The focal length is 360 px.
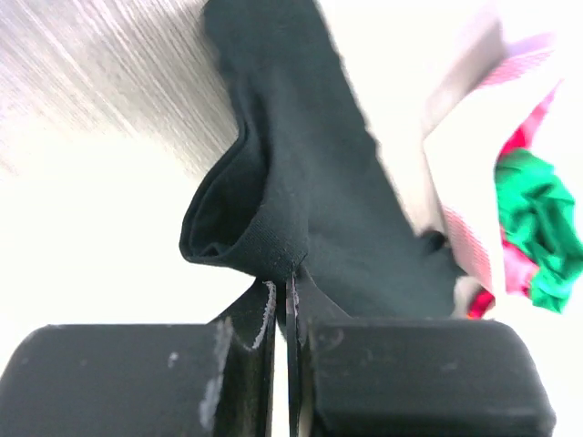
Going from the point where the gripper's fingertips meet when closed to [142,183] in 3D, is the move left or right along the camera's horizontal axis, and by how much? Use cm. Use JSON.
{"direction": "left", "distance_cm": 11.1}

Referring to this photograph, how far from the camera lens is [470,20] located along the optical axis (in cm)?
43.9

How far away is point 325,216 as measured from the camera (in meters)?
0.384

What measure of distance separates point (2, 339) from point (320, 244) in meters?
0.281

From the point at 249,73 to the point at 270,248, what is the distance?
0.199 meters

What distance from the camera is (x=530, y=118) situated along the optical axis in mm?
522

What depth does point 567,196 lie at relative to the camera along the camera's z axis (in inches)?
20.77

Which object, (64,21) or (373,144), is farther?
(373,144)

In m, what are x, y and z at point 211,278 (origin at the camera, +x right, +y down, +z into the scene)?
(-0.076, 0.054, 0.338)

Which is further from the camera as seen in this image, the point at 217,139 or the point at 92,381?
the point at 217,139

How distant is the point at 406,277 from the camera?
1.699ft

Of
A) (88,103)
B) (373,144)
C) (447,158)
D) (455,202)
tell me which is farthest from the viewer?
(455,202)

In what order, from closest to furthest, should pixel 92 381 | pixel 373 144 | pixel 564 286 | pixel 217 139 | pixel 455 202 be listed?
1. pixel 92 381
2. pixel 217 139
3. pixel 373 144
4. pixel 455 202
5. pixel 564 286

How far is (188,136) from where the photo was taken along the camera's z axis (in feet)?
0.921

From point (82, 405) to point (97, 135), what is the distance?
0.255 metres

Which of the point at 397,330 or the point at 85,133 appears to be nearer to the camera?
the point at 397,330

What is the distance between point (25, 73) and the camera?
0.693 ft

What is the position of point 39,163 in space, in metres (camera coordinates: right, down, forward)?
(-0.164, -0.037, 0.230)

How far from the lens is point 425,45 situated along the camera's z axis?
40.6 cm

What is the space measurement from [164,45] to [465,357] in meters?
0.278

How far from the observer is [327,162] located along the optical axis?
1.206 ft

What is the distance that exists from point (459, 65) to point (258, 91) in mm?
310

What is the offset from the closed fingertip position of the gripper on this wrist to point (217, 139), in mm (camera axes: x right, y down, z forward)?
(-59, -85, 147)

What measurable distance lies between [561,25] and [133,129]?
0.524 meters

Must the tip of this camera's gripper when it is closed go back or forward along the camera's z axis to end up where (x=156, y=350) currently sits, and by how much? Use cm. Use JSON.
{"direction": "back", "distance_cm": 11.7}

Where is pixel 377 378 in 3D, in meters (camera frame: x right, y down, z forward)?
(0.007, 0.014, 0.031)

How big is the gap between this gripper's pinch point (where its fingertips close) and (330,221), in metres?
0.246
